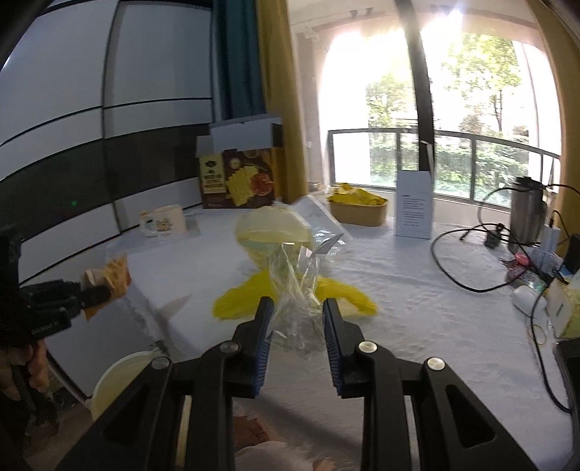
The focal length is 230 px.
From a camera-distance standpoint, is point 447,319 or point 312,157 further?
point 312,157

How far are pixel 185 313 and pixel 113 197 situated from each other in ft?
2.278

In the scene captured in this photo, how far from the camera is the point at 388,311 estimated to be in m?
0.263

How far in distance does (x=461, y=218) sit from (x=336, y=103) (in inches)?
70.26

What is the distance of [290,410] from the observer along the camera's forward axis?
0.513 feet

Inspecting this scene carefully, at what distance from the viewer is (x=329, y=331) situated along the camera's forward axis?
0.094 metres

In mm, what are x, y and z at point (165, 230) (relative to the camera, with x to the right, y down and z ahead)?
(-353, -17, 585)

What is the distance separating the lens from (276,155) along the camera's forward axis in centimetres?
77.0

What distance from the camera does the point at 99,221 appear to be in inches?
24.66

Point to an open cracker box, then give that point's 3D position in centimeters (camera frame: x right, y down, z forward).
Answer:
[240, 178], at (-17.9, -20.6, 80.1)

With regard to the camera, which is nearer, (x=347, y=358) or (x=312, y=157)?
(x=347, y=358)

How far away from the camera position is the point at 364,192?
1.999 feet

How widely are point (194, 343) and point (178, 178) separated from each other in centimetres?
84.5

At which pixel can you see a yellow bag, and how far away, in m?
(233,298), 0.282 m

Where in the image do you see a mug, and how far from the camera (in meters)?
(166, 220), 0.581 meters

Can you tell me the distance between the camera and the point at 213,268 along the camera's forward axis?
424 millimetres

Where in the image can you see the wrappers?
(113, 275)

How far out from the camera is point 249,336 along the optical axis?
84 mm

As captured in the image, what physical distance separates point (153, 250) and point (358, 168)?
228.2 centimetres

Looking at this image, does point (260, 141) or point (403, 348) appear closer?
point (403, 348)

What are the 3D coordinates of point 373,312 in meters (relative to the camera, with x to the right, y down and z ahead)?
(0.105, 0.096, 0.262)

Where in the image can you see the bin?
[120,377]

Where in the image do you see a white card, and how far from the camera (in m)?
(412, 205), 0.457 m
